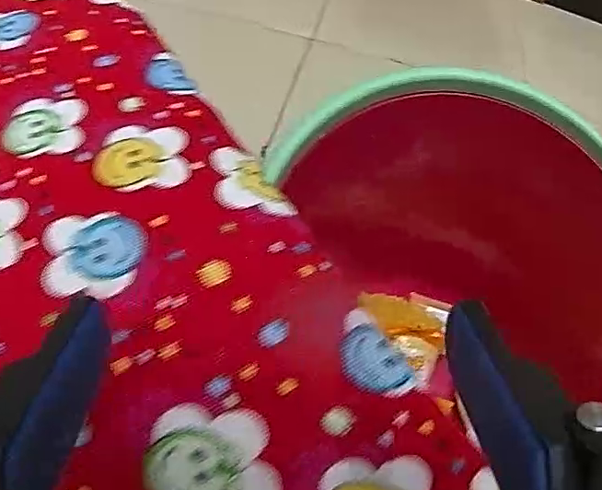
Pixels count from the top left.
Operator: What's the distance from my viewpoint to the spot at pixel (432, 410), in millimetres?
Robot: 183 mm
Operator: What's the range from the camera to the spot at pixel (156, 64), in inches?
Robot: 10.1 in
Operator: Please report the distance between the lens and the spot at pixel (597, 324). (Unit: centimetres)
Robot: 32.6 cm
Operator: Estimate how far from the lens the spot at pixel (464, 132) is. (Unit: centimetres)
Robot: 33.4 cm
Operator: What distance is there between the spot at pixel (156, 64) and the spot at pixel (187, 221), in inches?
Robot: 3.8 in
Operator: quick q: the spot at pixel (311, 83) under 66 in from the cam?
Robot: yes
